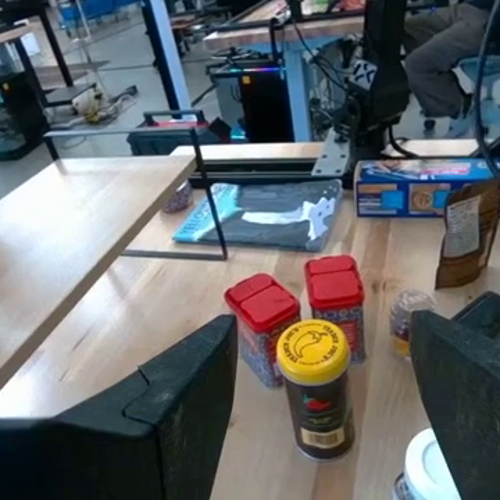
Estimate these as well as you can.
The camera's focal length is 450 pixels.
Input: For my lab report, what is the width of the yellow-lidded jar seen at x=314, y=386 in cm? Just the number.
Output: 4.2
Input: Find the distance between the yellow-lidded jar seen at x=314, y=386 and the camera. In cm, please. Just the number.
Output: 29.4
